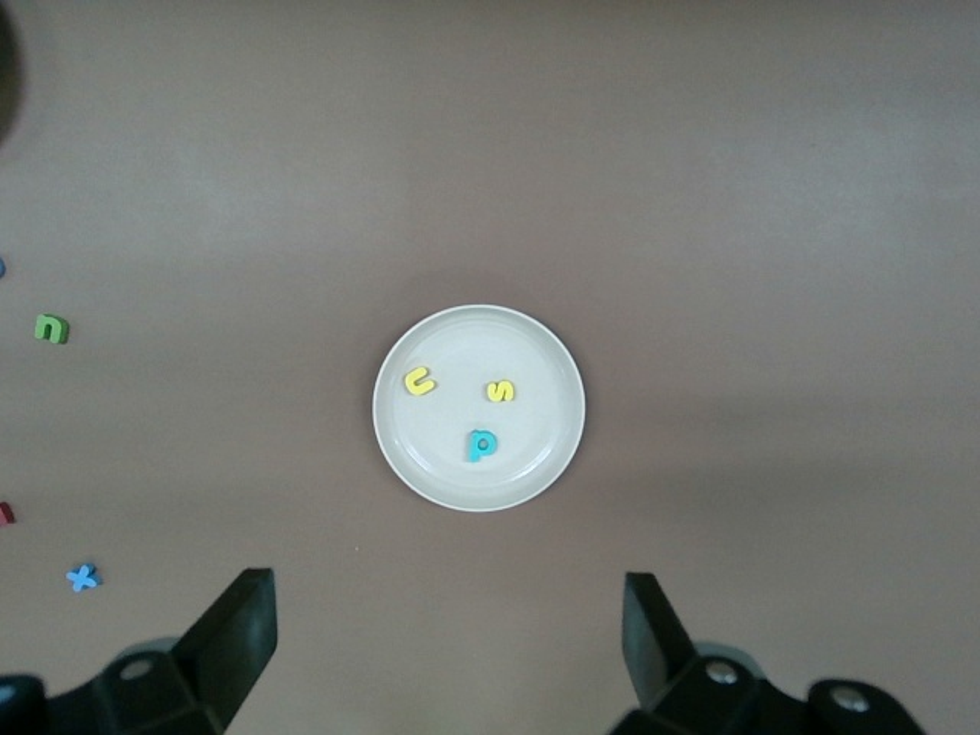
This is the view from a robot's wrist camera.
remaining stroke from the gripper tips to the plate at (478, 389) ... 41 centimeters
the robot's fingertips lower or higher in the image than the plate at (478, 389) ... lower
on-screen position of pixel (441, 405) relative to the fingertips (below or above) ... above
